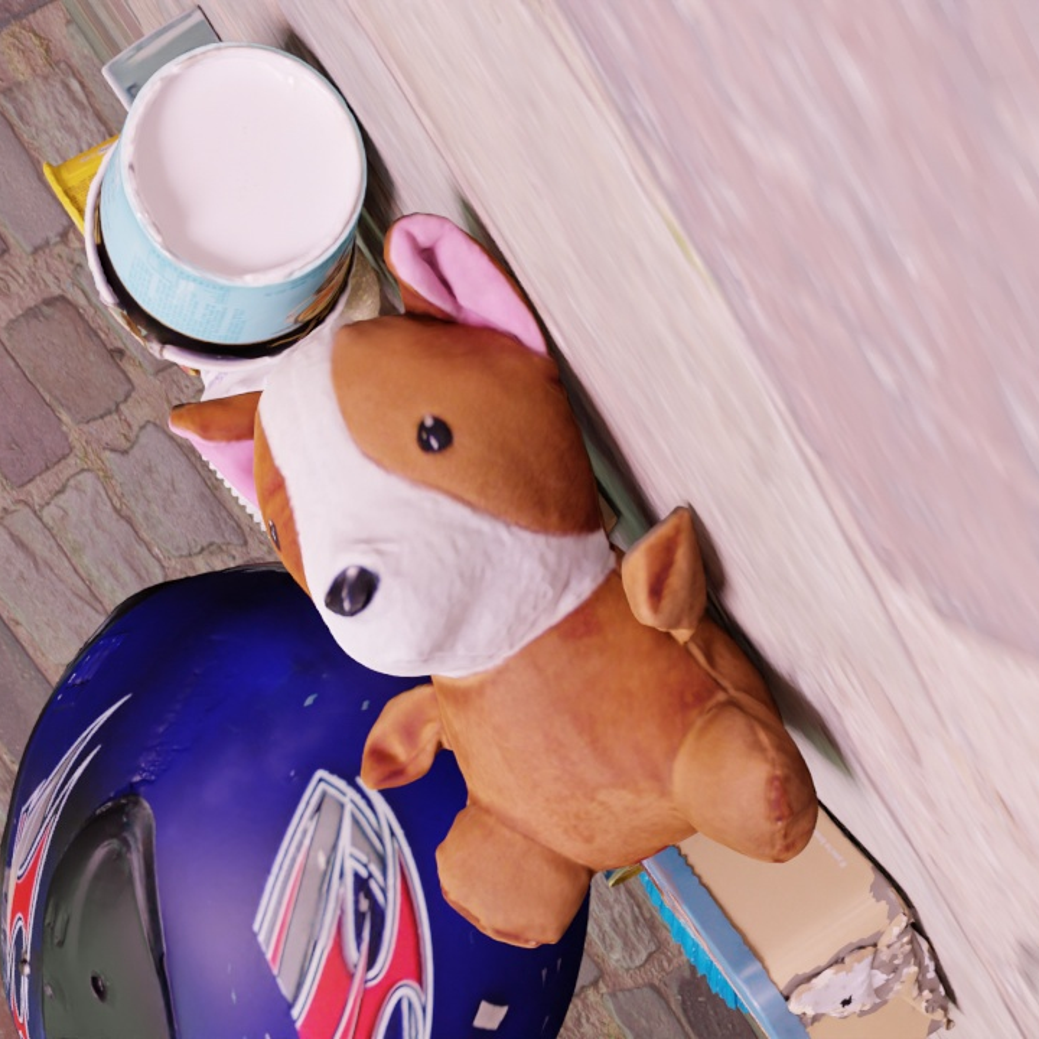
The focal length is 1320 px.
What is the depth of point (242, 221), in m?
0.420
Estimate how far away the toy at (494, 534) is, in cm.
38.2
